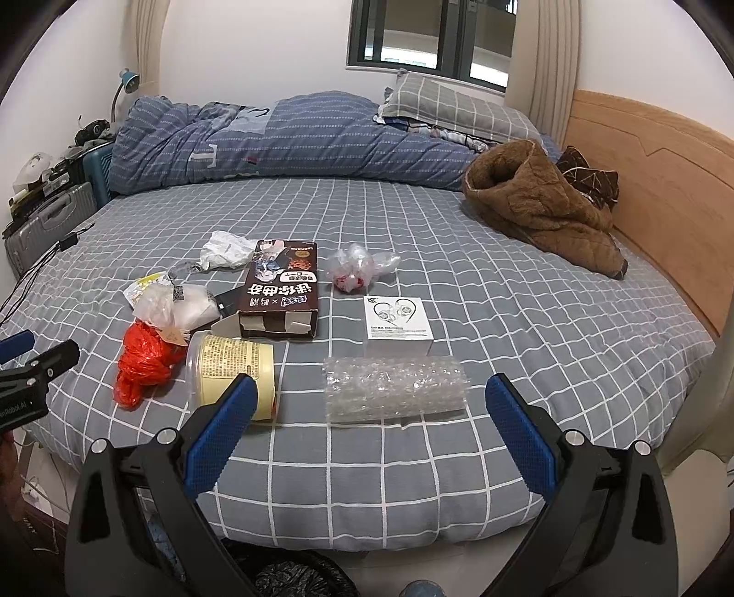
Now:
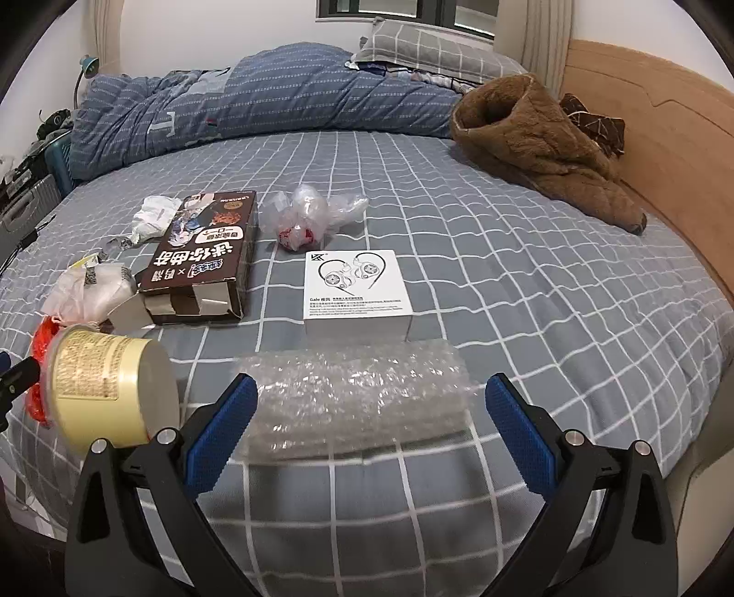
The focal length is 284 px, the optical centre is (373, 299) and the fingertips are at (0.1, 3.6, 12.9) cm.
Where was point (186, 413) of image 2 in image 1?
[281, 397]
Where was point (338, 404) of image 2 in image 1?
[391, 387]
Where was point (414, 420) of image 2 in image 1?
[434, 399]
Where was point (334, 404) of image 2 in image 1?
[389, 387]
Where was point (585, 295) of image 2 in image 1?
[557, 331]
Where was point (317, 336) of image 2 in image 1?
[374, 350]
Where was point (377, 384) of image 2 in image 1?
[414, 376]
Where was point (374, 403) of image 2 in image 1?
[412, 386]
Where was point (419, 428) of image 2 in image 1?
[436, 404]
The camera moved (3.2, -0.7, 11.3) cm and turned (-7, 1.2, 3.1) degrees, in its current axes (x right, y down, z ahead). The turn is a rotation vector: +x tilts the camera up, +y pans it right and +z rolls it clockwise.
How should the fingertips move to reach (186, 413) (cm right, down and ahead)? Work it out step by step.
In image 1: (281, 397)
Lens distortion: too large to triangulate
Estimated depth ≈ 14.4 cm
Right of the camera ≈ -12.2 cm
Down from the camera ≈ 7.4 cm
From the fingertips = (right, down, depth) - fingertips = (-12.2, 7.4, 14.4) - (0.1, 3.6, 12.9) = (-12.3, 3.8, 1.5) cm
If I closed now, would that point be between the fingertips? no
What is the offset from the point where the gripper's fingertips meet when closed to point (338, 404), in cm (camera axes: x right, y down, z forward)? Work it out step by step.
In image 1: (391, 387)
Lens distortion: small
With the camera's turn undone = (391, 387) rotated by (7, -1.2, -3.1) degrees = (388, 349)
Shift in y = 349 - 404 = -55 px
Pixels from centre = 349 - 299 = 50 px
Depth = (focal length × move down - pixels from centre × move ahead) / shift = (284 × (-0.7) - 50 × 11.3) / (-55) = (-198.8 - 565) / (-55) = -763.8 / (-55) = 13.9 cm
Right of the camera ≈ -1.8 cm
Down from the camera ≈ 5.4 cm
From the fingertips = (right, down, depth) - fingertips = (-1.8, 5.4, 13.9) - (0.1, 3.6, 12.9) = (-1.9, 1.8, 1.0) cm
If I closed now, would that point be between the fingertips? no
